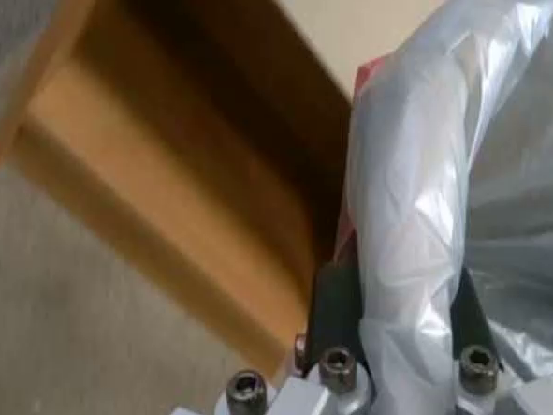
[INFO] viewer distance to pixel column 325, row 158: 28.7 in
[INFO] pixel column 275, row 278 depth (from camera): 21.5 in
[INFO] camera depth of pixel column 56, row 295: 16.8 in
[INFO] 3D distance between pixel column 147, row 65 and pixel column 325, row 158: 11.8 in
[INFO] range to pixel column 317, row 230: 25.9 in
